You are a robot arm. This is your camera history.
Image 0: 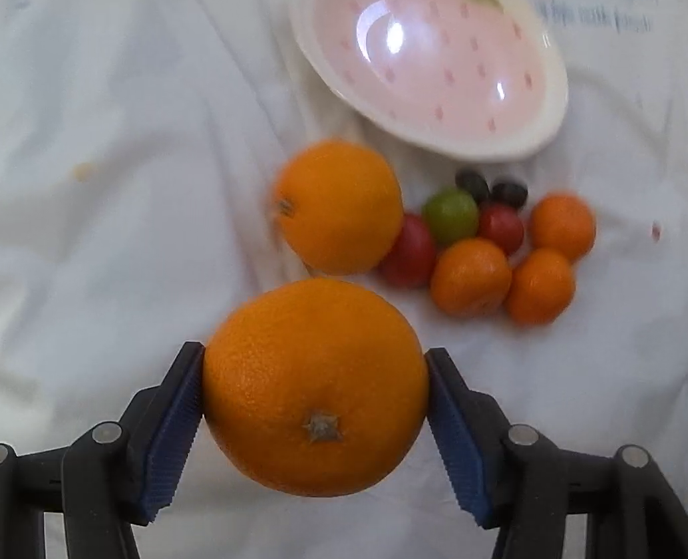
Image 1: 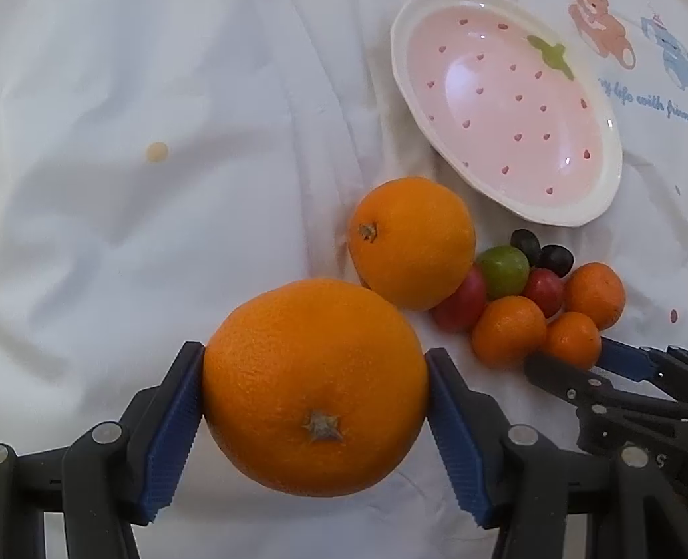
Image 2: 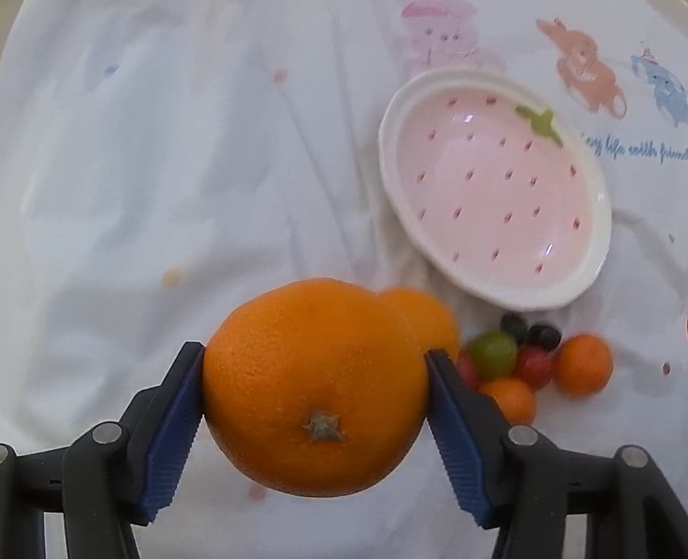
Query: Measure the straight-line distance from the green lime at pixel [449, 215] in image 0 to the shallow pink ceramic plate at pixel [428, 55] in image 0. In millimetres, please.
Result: 129 mm
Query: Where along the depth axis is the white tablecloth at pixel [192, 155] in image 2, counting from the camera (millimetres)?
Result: 231 mm
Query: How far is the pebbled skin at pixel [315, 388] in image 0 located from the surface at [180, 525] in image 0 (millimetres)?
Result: 144 mm
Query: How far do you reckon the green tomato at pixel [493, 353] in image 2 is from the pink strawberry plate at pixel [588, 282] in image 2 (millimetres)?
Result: 94 mm
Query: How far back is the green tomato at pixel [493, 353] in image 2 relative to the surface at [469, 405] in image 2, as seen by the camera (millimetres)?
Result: 145 mm
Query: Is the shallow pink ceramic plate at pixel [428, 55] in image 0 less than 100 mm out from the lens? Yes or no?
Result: no
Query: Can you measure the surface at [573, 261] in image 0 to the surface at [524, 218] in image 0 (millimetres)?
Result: 42 mm
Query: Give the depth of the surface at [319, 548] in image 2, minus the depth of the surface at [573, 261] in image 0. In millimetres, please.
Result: -45 mm
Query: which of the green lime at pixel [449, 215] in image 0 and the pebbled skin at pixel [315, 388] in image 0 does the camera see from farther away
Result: the green lime
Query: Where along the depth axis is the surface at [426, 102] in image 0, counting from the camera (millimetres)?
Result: 249 mm
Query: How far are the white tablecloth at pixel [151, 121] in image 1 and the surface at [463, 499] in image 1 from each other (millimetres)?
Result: 200 mm
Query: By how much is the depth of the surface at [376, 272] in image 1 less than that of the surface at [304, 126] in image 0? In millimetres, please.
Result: 39 mm
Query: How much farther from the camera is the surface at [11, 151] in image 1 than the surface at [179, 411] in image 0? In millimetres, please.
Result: 70 mm
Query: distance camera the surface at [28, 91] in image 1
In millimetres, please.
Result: 162 mm
